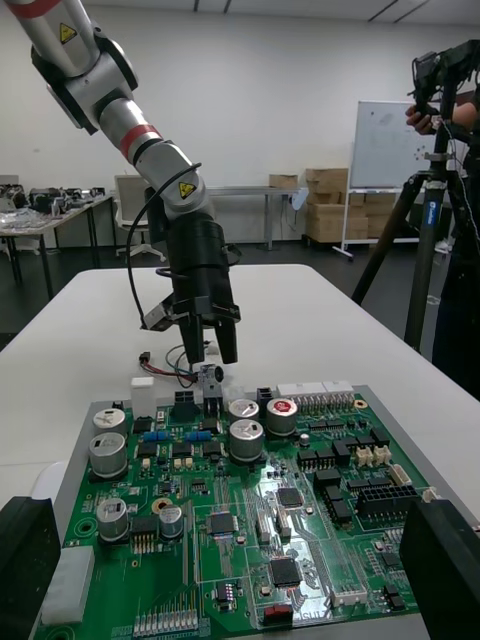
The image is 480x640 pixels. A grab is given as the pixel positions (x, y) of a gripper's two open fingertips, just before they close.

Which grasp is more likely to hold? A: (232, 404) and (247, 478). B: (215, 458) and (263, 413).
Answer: A

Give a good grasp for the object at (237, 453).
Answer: [[211, 417], [279, 461]]

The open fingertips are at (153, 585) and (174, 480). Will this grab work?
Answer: Yes

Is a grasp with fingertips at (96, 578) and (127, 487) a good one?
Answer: Yes

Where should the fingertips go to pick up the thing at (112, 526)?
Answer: [[62, 519], [225, 528]]

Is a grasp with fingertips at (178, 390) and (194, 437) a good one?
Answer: Yes

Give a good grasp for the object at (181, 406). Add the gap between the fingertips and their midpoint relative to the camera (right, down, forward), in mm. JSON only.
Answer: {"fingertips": [[178, 444], [187, 385]], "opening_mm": 60, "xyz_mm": [-31, 56, 242]}

